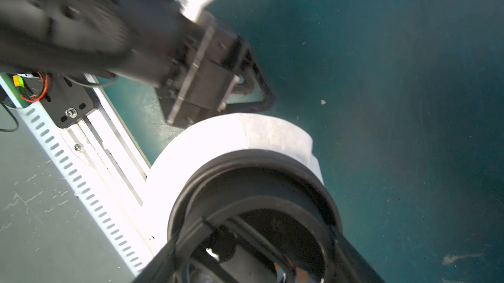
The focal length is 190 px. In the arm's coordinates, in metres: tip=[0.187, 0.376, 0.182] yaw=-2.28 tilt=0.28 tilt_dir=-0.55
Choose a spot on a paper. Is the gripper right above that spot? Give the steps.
Paper: pixel (229, 139)
Spot straight below the gripper: (256, 152)
Offset right in the image ≈ -0.011 m
Offset up in the image ≈ 0.050 m
Image right, in the arm's axes = (cos(yaw), sin(yaw)) = (cos(-2.28), sin(-2.28)) = (-0.651, -0.759)
Image up, in the arm's axes = (-sin(yaw), cos(yaw)) = (0.759, -0.651)
Move = offset right × image right + offset up × image up = -0.011 × (-0.651, -0.759) + 0.050 × (0.759, -0.651) = (0.045, -0.024) m
Target = tip + move = (0.187, 0.376) + (0.045, -0.024) = (0.232, 0.352) m
Length of the move = √(0.045² + (-0.024)²) = 0.051 m
Lined up (within 0.02 m)? 0.051 ≥ 0.02, so no
